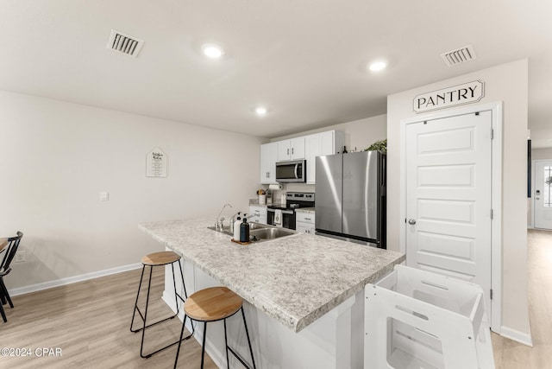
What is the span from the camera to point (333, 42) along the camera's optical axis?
180 centimetres

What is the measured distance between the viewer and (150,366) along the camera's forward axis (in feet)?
5.81

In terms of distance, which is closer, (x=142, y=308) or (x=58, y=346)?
(x=58, y=346)

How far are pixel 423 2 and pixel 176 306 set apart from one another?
10.3 ft

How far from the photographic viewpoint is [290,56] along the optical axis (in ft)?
6.57

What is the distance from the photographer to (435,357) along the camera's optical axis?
3.54ft

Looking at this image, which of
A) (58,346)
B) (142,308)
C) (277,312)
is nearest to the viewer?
(277,312)

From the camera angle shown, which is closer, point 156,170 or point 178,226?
point 178,226

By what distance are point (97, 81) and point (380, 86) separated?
2.99m

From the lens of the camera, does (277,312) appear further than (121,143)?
No

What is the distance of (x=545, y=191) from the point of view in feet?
22.2

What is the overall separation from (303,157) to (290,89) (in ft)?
5.78

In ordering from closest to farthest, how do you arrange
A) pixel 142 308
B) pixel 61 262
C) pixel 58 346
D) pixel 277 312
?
pixel 277 312 → pixel 58 346 → pixel 142 308 → pixel 61 262

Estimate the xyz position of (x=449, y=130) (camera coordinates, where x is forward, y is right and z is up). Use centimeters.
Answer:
(235, 171, 53)

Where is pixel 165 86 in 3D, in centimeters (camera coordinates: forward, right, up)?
(263, -122, 107)

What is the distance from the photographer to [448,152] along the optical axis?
2361 mm

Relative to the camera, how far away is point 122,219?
11.7 ft

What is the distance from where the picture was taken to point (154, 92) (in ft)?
9.20

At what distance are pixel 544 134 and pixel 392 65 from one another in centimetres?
529

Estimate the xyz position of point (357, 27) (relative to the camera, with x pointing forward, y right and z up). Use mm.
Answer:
(1616, 551, 1061)

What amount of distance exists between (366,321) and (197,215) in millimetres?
3746

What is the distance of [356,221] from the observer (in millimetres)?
2928

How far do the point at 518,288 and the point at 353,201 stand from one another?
1602 millimetres
